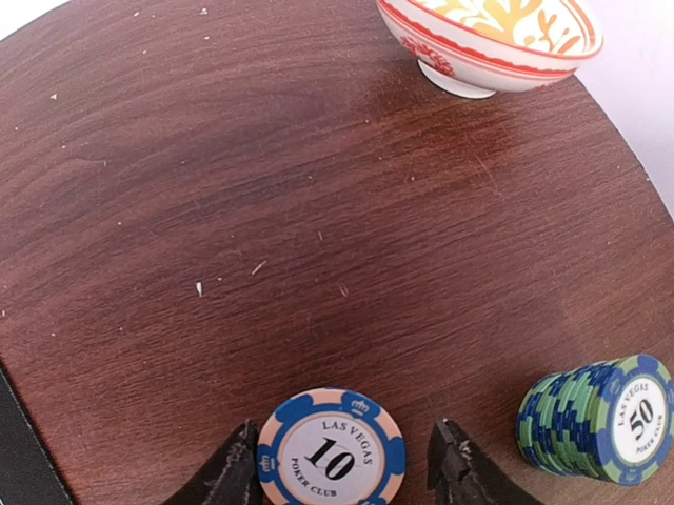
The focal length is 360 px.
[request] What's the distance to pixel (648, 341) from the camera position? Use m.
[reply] 0.124 meters, roughly.
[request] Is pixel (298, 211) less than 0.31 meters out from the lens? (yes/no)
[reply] Yes.
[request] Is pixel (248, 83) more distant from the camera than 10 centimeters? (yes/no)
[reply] Yes.
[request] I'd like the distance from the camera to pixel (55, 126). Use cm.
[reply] Its depth is about 15.1 centimeters.
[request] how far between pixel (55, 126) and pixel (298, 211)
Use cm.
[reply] I'd say 15.9 centimeters.
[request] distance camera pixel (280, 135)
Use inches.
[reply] Somewhere near 5.9 inches.
